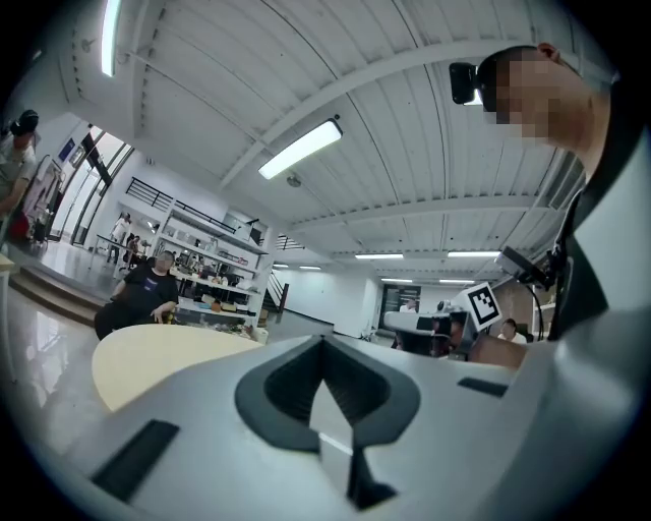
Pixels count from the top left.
- the spot at pixel [328, 201] z-depth: 9 ft
- the spot at pixel [286, 159] depth (from camera): 5 ft
- relative depth the spot at pixel [331, 304] wrt the spot at pixel [395, 245]: 6 ft
- more remote of the spot at pixel [463, 241] and the spot at pixel [280, 146]: The spot at pixel [463, 241]
- viewer distance to the spot at pixel [349, 196]: 8 ft
- spatial distance the spot at pixel [286, 159] to the spot at pixel [331, 304]: 17 ft
